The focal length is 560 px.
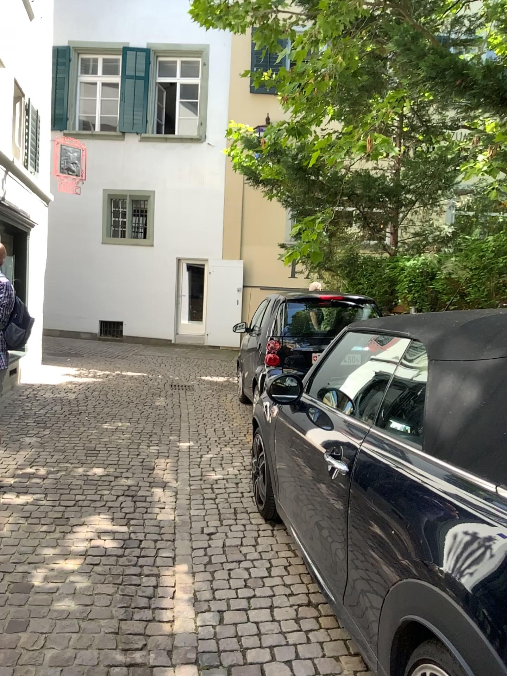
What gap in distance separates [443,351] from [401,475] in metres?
0.43

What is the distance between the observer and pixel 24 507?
3.66 meters

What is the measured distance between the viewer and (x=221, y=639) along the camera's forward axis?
7.79ft

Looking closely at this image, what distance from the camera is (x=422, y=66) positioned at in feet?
14.1

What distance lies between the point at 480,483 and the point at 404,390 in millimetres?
496

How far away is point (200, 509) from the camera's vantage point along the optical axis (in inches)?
149

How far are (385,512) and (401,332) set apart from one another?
0.68m

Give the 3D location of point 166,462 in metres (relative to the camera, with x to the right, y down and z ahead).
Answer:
(-0.75, 1.07, 4.75)

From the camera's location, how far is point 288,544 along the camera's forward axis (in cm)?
330

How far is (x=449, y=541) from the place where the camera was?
136cm

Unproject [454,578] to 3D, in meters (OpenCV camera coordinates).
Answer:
(0.47, 0.57, 1.33)

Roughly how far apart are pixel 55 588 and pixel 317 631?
1.25 metres

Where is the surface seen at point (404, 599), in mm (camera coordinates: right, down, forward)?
(403, 710, 1516)

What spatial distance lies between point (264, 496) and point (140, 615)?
4.79ft

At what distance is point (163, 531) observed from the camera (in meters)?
3.44

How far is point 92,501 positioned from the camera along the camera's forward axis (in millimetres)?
3816

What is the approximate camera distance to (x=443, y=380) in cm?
174
